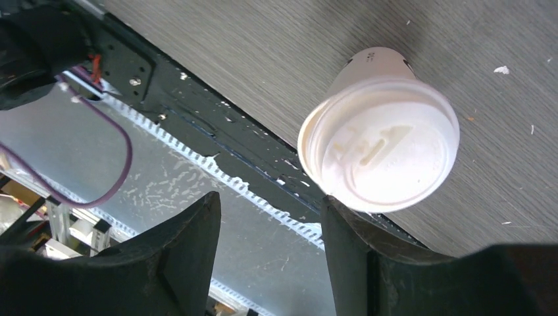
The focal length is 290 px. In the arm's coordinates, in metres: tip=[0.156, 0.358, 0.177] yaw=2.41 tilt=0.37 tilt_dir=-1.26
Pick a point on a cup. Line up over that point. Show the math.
Cup: pixel (378, 136)
Where the gripper would land: (297, 138)
Error right in the image ~ 0.048 m
Error up in the image ~ 0.020 m
Image right, in the arm's axes = (cos(yaw), sin(yaw)) = (cos(2.41), sin(2.41)) = (-0.744, 0.668)
Image up, in the arm's axes = (-sin(yaw), cos(yaw)) = (-0.668, -0.744)
Move = error right * image right + error up * image up = 0.048 * (-0.744, 0.668) + 0.020 * (-0.668, -0.744) = (-0.049, 0.017) m
New position = tip + move = (0.156, 0.358) + (-0.049, 0.017) = (0.107, 0.375) m
Distance to move = sqrt((-0.049)**2 + 0.017**2) = 0.052 m
Lined up before the move (within 0.02 m)? 0.052 >= 0.02, so no
